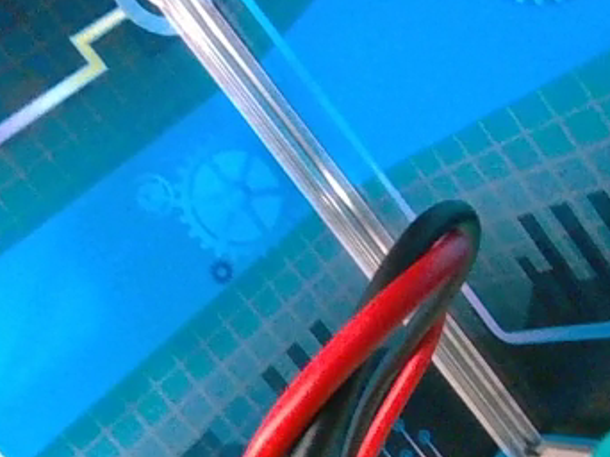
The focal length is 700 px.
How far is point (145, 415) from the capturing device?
758mm

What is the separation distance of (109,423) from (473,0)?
0.549 metres

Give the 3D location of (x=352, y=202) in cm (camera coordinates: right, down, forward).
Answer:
(5.7, -3.1, 89.1)

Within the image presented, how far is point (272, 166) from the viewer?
0.885m

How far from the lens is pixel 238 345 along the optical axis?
2.692ft

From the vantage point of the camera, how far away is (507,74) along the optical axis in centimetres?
63.7

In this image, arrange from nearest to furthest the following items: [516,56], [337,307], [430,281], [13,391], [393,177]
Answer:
[430,281], [516,56], [13,391], [393,177], [337,307]

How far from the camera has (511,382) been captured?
91.3 centimetres

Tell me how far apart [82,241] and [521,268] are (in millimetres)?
479

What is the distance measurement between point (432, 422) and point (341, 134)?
38.6 cm

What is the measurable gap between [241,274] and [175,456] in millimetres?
227

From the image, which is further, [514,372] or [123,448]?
[514,372]

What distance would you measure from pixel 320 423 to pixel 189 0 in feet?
2.770

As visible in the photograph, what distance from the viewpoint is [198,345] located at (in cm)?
80.0

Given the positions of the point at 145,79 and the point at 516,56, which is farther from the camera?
the point at 145,79

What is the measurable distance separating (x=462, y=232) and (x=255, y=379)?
2.507ft

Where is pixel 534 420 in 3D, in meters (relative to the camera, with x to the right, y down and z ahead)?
(0.296, 0.251, 0.926)

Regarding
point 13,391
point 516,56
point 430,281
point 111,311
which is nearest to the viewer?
point 430,281

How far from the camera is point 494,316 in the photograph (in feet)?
2.800

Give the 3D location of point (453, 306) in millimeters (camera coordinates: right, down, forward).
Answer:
(184, 99, 898)

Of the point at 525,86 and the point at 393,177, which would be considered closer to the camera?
the point at 525,86

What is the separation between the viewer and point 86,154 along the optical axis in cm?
78.8

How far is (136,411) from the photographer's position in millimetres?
754
